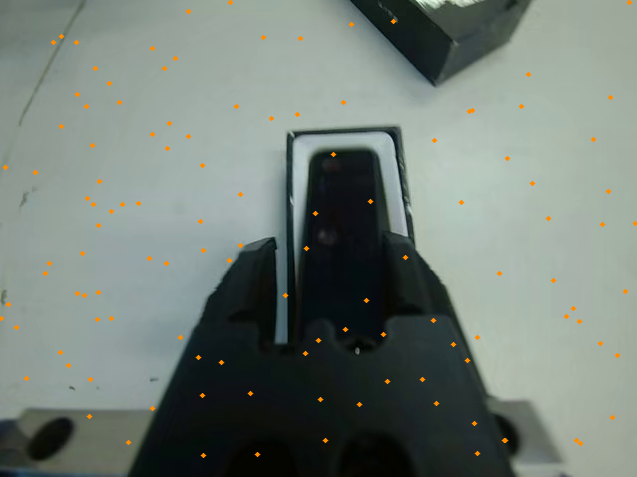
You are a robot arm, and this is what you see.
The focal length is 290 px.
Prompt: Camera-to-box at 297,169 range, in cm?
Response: 11.9 cm

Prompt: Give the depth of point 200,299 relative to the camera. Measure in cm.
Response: 13.0 cm

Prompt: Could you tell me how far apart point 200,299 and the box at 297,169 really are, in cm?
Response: 7.1 cm

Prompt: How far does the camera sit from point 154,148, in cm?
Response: 14.7 cm

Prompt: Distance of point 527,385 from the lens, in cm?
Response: 11.9 cm

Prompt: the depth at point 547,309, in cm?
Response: 12.5 cm

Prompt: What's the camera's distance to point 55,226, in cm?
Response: 13.9 cm

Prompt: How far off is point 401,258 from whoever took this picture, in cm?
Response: 8.9 cm

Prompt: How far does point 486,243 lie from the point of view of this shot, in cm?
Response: 13.2 cm

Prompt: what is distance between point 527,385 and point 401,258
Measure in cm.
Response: 8.3 cm

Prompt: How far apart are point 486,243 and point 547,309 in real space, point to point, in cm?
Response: 3.7 cm

